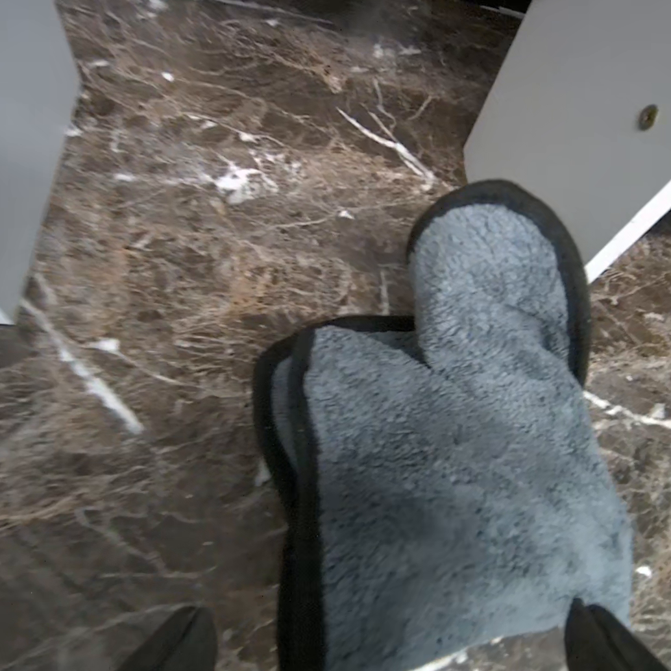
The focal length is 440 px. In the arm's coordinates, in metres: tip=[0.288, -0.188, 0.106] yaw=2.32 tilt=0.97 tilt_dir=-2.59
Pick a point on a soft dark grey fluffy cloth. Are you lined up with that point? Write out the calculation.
Soft dark grey fluffy cloth: at (474, 520)
Going straight down, the gripper lands at: (359, 622)
Error right in the picture ≈ 0.034 m
Error up in the picture ≈ 0.027 m
Picture right, in the arm's axes = (cos(yaw), sin(yaw)) = (cos(2.32), sin(2.32)) = (-0.681, 0.732)
Picture up, in the arm's axes = (-sin(yaw), cos(yaw)) = (-0.732, -0.681)
Move = error right × picture right + error up × picture up = 0.034 × (-0.681, 0.732) + 0.027 × (-0.732, -0.681) = (-0.043, 0.007) m
Goal = tip + move = (0.288, -0.188) + (-0.043, 0.007) = (0.245, -0.181) m
Distance to move = √((-0.043)² + 0.007²) = 0.044 m
Lined up (within 0.02 m)? 0.044 ≥ 0.02, so no
